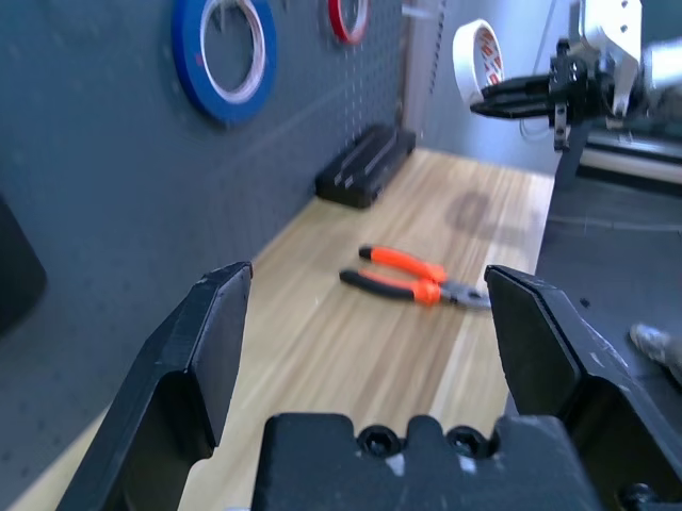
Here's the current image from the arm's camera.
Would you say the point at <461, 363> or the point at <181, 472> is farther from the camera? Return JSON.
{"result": "point at <461, 363>"}
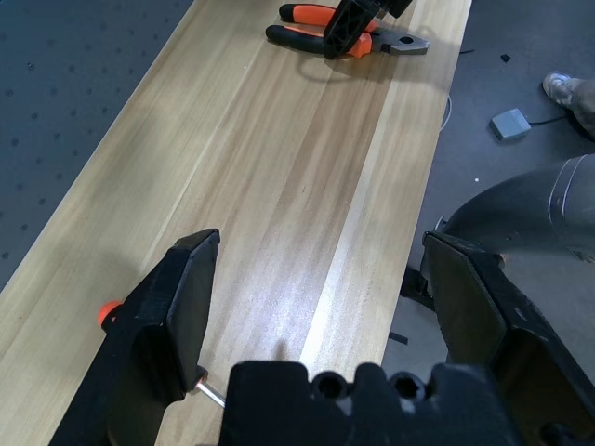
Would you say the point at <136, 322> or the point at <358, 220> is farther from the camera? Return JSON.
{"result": "point at <358, 220>"}
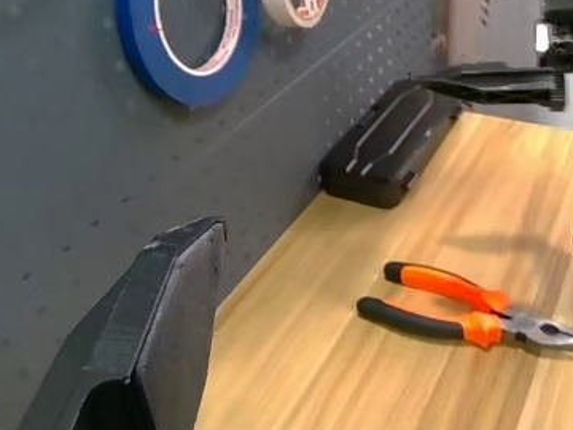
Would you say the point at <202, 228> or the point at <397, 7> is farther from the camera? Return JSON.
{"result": "point at <397, 7>"}
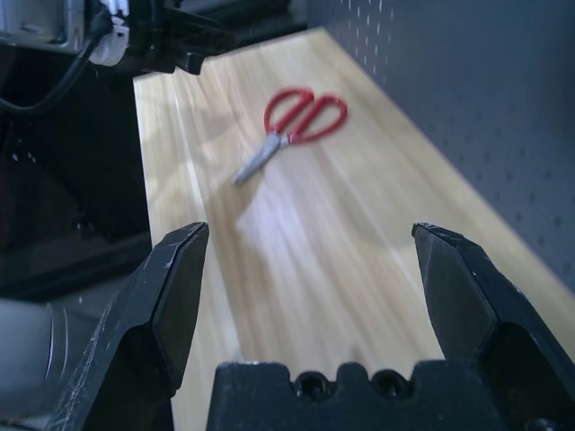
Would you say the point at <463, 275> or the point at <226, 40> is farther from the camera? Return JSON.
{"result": "point at <226, 40>"}
